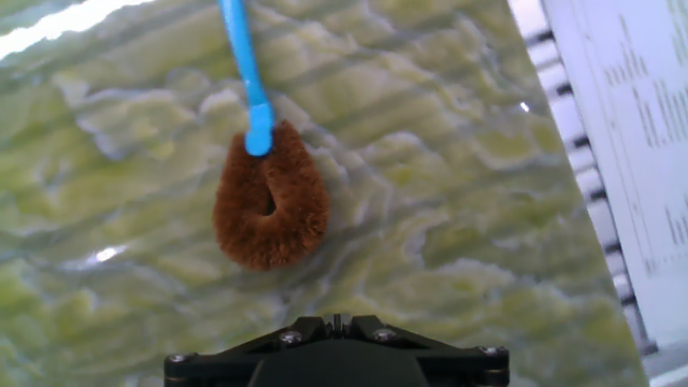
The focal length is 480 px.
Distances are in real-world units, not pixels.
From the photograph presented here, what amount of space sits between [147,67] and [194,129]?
0.058 metres

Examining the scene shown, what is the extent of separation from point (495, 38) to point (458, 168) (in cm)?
9.8

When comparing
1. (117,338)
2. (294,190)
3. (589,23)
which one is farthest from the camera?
(117,338)

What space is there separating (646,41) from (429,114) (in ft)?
0.536

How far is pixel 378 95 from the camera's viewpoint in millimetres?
362

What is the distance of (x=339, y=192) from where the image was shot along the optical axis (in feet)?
1.200

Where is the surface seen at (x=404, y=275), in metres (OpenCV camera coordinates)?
(0.043, 0.065, 0.366)

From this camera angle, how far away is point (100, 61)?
368mm

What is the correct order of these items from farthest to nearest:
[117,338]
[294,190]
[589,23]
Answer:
[117,338]
[589,23]
[294,190]

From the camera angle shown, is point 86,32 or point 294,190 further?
point 86,32

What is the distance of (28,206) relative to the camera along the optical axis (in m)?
0.376

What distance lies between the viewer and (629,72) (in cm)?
35.3

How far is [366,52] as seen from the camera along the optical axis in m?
0.361

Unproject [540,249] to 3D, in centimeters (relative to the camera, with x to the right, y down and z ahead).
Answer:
(14.3, 4.5, 36.2)

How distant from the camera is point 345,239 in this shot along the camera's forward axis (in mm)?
367

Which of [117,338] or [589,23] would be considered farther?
[117,338]

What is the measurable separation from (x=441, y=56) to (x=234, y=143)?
0.163 m

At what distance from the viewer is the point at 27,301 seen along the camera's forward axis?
379mm

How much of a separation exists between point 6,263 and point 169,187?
0.466ft

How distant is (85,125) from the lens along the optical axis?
371 millimetres

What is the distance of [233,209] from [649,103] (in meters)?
0.306

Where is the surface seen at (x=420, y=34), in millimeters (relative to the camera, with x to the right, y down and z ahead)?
(54, -114, 359)
